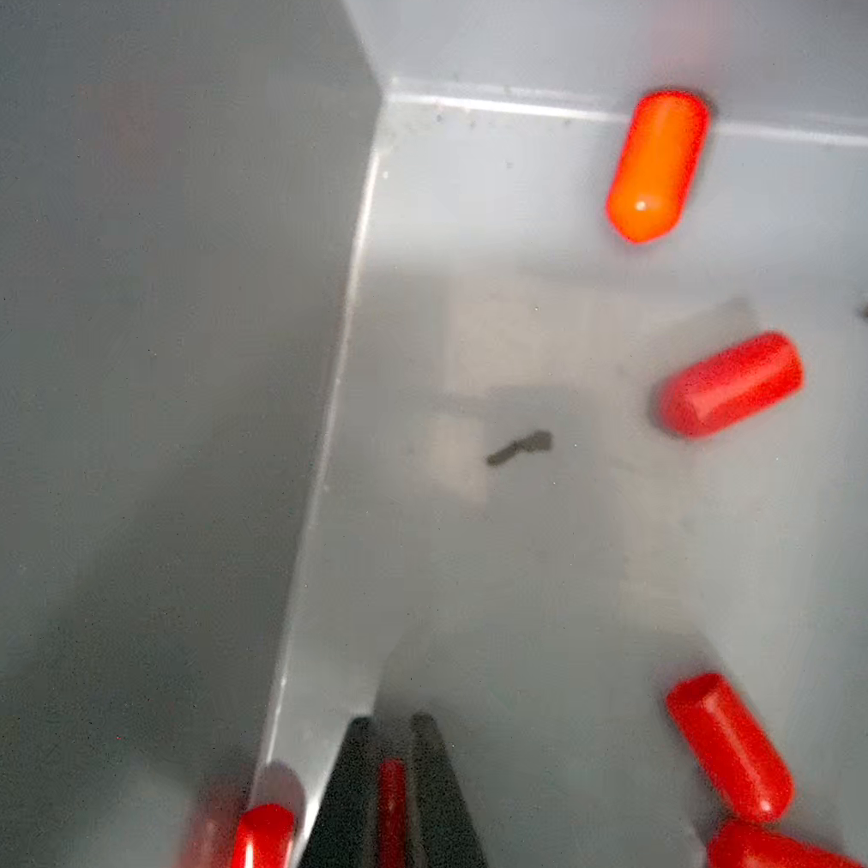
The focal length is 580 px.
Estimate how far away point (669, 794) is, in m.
0.096
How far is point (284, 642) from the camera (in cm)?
11.0
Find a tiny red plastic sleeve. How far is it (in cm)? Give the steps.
Location: (738, 757)
Endpoints: (702, 768), (762, 729)
Span in the image = √((762 − 702)² + (768 − 729)²) = 72 px
Actual span ≈ 1.1 cm
Depth = focal length × actual span / span in the image = 580 × 1.1 / 72 = 8.9 cm
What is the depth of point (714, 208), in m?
0.098
